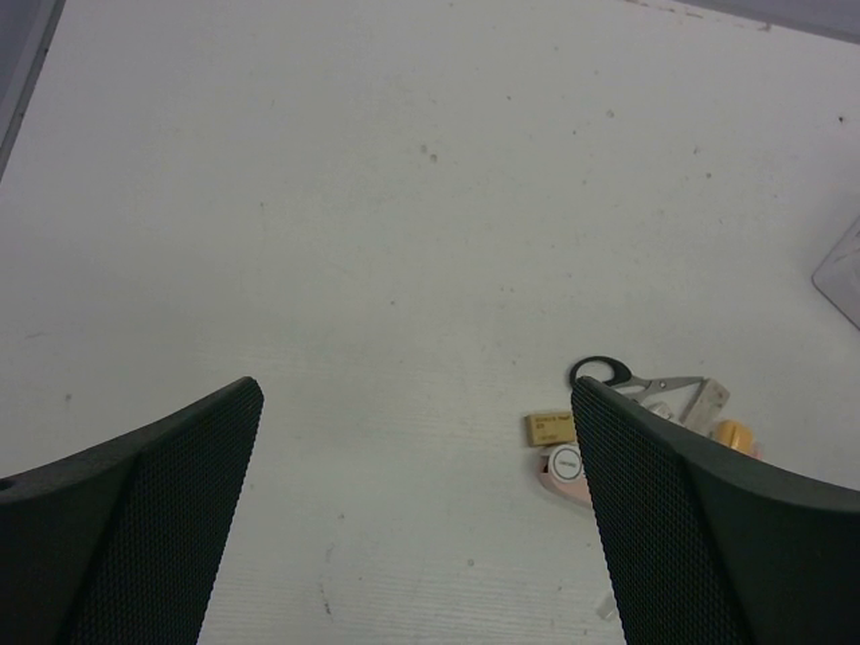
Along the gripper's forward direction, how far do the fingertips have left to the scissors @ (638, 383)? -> 15.8 cm.
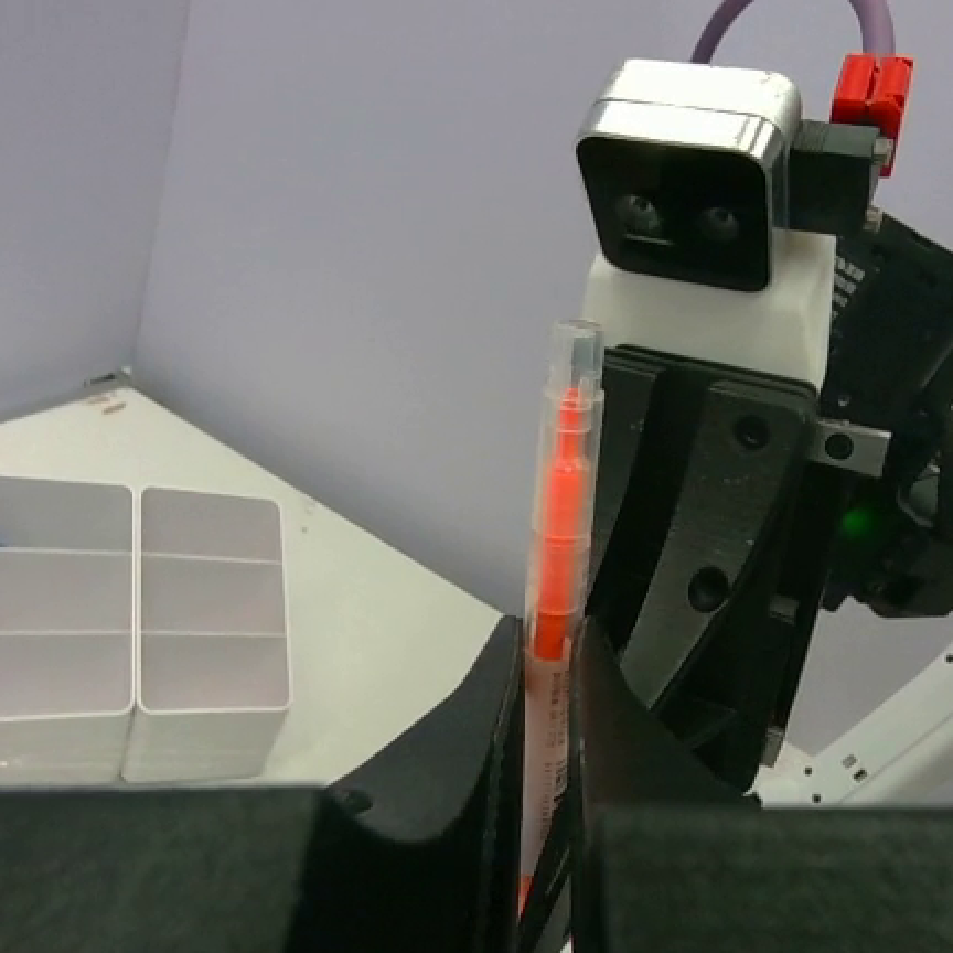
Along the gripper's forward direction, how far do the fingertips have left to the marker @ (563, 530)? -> 0.9 cm.
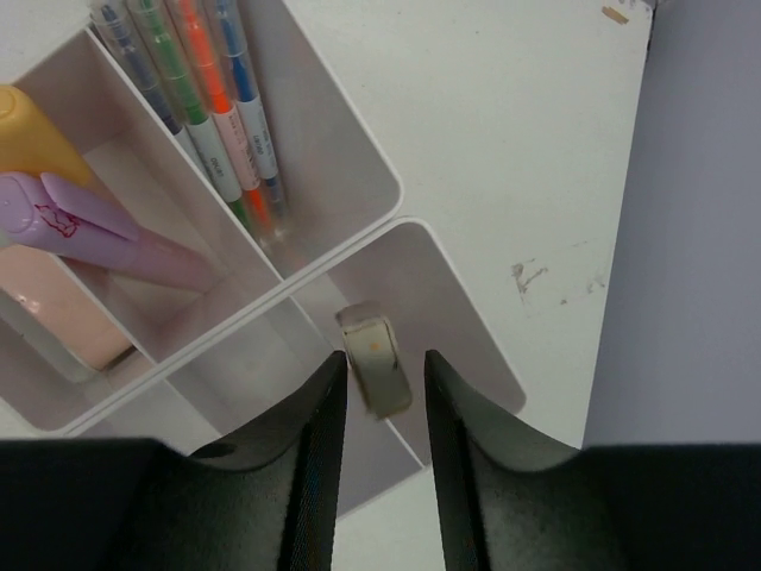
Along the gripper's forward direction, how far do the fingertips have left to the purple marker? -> 3.4 cm.
